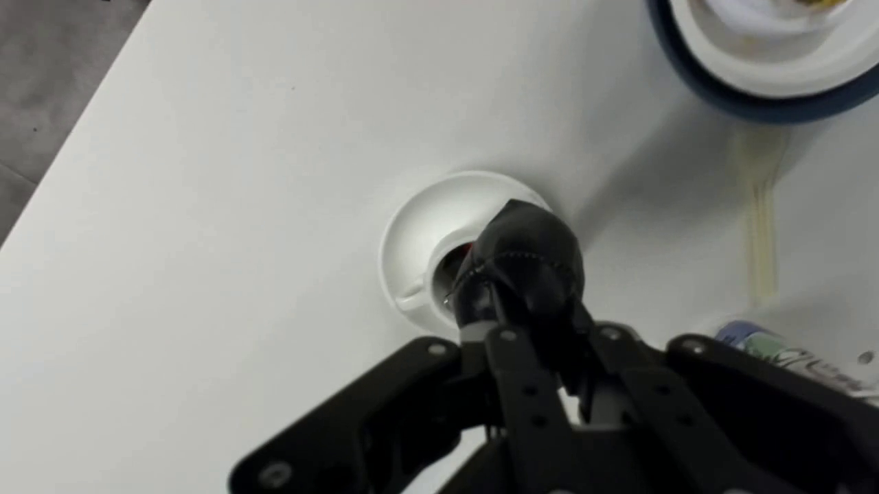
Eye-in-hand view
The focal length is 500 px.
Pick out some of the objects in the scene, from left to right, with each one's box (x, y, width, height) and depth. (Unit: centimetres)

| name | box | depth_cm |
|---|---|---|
| white saucer | [378, 171, 171, 169] | 31.2 |
| white cup | [395, 228, 84, 99] | 29.9 |
| blue plate | [646, 0, 233, 124] | 26.1 |
| white saucer | [668, 0, 211, 99] | 26.4 |

